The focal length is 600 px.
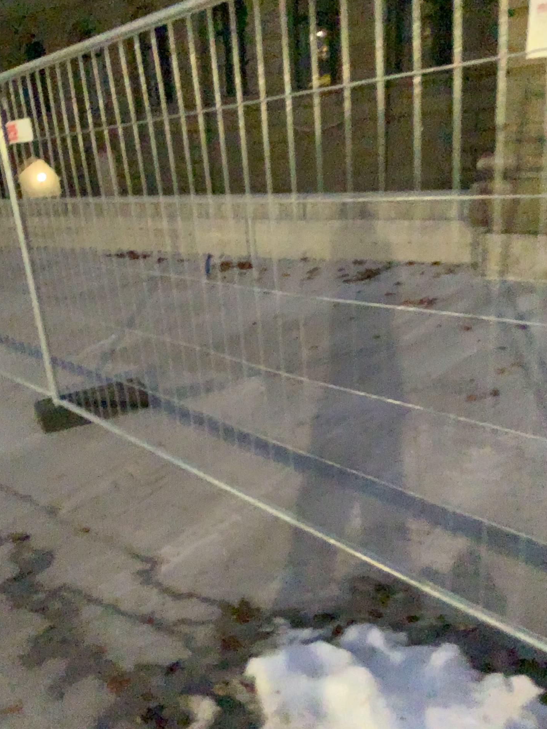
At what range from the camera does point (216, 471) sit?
3.03 m

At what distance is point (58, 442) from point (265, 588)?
1.85 m

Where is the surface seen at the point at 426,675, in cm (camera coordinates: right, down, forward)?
(41, 84, 164)

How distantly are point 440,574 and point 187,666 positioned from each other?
90 centimetres

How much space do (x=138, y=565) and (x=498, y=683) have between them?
4.46 ft

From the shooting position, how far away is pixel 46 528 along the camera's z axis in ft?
8.77

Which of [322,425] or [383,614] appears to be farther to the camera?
[322,425]

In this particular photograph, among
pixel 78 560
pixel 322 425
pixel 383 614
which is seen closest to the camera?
pixel 383 614

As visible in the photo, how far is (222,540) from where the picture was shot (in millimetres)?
2484

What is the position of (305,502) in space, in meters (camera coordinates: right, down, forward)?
(0.14, 0.61, 2.67)

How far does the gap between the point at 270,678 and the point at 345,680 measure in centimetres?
22

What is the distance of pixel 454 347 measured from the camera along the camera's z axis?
456 cm

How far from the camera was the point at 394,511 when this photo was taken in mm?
2595

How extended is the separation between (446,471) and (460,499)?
0.81 feet

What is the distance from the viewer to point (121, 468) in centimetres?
315

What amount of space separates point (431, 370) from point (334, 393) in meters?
0.75

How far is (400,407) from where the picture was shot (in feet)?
11.9

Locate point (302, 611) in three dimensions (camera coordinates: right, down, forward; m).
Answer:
(0.10, 0.83, 2.04)

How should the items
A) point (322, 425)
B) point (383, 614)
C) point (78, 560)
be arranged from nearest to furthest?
point (383, 614)
point (78, 560)
point (322, 425)

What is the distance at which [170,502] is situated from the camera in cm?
279

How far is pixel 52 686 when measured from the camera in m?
1.85
